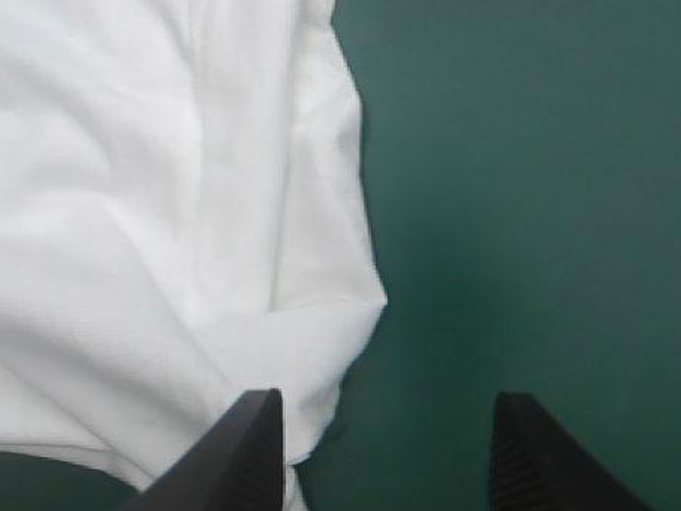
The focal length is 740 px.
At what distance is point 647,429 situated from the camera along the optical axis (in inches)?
10.77

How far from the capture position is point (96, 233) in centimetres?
28.8

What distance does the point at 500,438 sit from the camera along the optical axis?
11.0 centimetres

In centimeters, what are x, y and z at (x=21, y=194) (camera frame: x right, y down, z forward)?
(-12.3, -2.4, 29.5)

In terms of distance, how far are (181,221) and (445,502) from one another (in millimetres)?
148

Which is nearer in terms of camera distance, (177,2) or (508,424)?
(508,424)

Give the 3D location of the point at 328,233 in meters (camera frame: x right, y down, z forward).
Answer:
(-0.004, -0.008, 0.279)

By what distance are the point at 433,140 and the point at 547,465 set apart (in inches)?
7.97

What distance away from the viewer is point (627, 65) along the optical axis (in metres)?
0.272

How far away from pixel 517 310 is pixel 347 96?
10.4cm

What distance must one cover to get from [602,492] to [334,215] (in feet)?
0.651

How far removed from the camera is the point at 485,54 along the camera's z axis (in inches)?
10.98

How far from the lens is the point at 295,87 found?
0.279 meters

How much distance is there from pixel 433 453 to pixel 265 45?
166 millimetres

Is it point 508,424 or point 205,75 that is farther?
point 205,75

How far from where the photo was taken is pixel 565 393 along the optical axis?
10.92 inches

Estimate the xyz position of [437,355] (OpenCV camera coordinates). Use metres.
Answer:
(0.038, 0.039, 0.284)

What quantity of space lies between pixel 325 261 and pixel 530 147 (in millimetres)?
89

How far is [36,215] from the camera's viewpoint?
0.294 m

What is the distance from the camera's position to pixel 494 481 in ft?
0.379
